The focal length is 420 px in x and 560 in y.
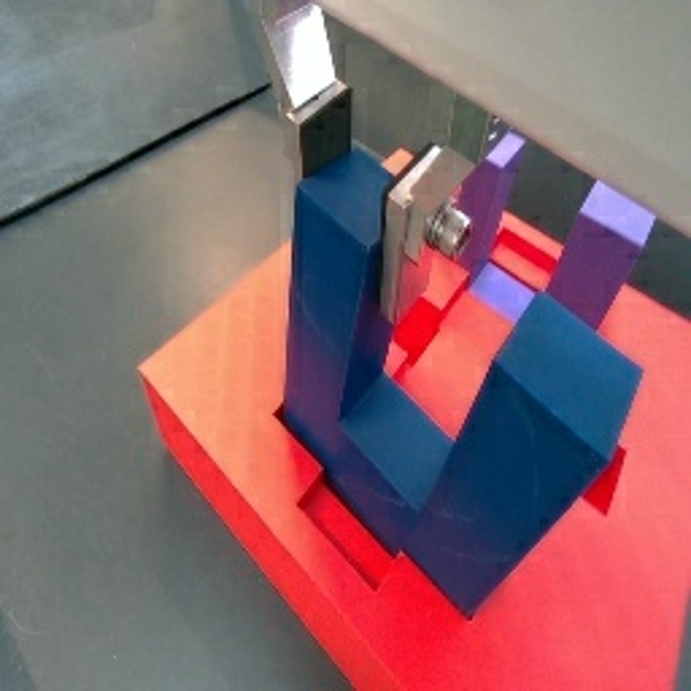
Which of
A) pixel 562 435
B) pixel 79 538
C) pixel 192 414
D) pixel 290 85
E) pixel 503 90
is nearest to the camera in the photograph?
pixel 503 90

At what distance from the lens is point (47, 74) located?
13.91 inches

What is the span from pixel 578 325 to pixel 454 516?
0.059 m

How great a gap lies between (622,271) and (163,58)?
41.9cm

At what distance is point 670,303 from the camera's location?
315 millimetres

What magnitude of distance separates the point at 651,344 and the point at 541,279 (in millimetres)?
67

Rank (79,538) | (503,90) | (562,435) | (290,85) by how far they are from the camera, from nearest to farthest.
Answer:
(503,90)
(562,435)
(290,85)
(79,538)

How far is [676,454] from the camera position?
19.8 cm

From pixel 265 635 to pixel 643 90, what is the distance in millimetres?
204

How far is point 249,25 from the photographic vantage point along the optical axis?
472mm

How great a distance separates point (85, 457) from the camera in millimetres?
236

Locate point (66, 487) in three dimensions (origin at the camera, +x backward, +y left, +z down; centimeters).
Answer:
(-22.7, 14.8, 5.8)

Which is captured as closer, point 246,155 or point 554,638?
point 554,638

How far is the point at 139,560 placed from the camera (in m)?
0.210

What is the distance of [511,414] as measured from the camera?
0.108 metres

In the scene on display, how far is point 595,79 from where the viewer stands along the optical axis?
0.062 metres

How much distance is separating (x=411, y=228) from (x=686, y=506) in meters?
0.171

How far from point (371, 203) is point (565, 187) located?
0.276 meters

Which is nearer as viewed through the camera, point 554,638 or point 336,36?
point 554,638

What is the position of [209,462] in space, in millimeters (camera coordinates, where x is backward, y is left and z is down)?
(-189, 58, 40)

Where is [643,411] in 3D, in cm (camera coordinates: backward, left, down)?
(-21.1, -15.5, 2.5)

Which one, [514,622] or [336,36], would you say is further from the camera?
[336,36]

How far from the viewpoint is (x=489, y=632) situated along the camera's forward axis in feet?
0.502
